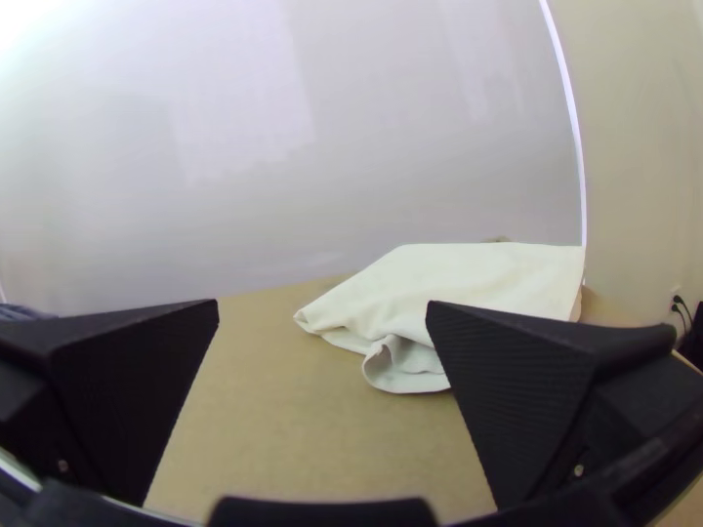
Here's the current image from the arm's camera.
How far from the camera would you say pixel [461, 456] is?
The camera is 197 millimetres from pixel [461, 456].
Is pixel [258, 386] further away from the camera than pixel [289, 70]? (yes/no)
No.
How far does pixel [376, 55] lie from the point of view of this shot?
That's 551 millimetres.
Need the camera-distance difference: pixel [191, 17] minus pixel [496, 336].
Around 429 millimetres, I think.
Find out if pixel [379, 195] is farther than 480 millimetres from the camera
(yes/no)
Yes.
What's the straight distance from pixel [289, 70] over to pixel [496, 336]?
Roughly 635 millimetres.
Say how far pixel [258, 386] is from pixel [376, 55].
591 millimetres or so.
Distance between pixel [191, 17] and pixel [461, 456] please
Roughly 820 millimetres.
